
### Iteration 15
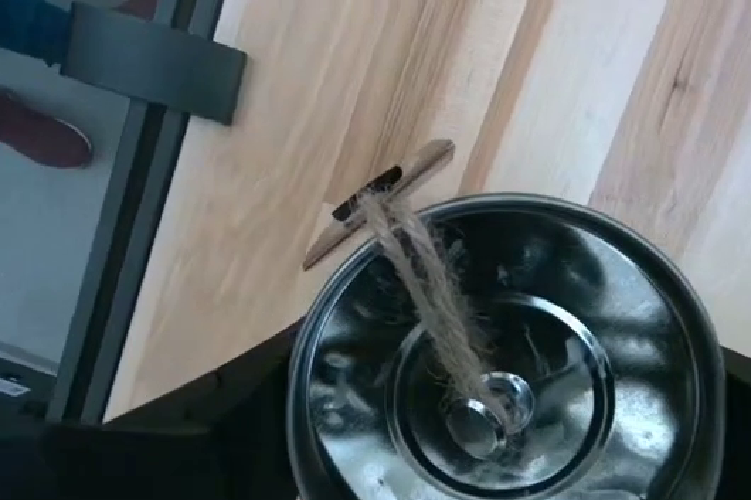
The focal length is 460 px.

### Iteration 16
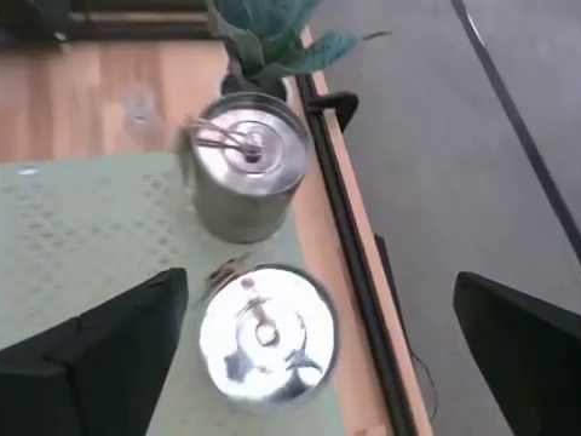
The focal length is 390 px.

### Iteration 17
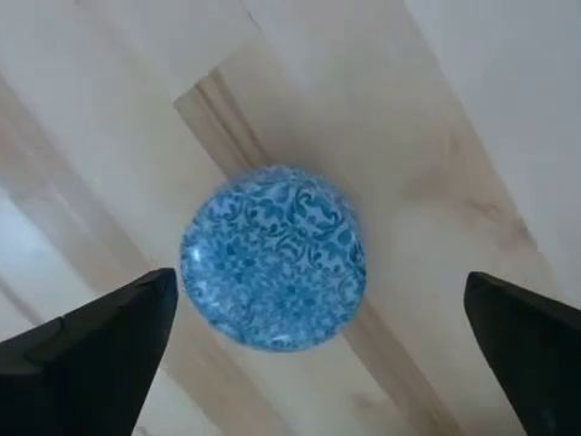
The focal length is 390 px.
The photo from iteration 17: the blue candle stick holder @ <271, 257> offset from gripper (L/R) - 15 millimeters to the left
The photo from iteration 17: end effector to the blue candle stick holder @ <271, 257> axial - 15 millimeters
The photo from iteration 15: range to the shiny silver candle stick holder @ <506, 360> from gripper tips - 34 millimeters
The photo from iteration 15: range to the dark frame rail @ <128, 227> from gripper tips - 142 millimeters
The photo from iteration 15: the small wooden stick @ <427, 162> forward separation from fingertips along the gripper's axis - 68 millimeters
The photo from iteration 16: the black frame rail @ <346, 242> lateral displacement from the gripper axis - 63 millimeters to the right
